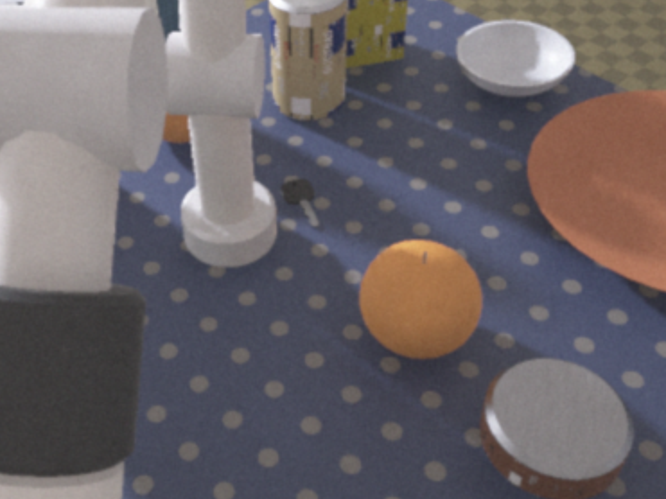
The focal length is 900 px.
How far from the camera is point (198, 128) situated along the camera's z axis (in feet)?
2.032

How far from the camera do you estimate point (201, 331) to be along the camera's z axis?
0.661 m

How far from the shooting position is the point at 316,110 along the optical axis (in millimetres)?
811

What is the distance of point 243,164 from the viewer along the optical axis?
2.129 feet

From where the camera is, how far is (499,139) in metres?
0.810

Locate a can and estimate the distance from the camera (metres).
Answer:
(555,429), 0.577 metres

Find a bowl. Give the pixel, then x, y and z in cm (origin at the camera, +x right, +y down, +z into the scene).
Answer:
(514, 58), at (16.8, -18.3, 88.3)

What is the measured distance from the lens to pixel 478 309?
622 millimetres
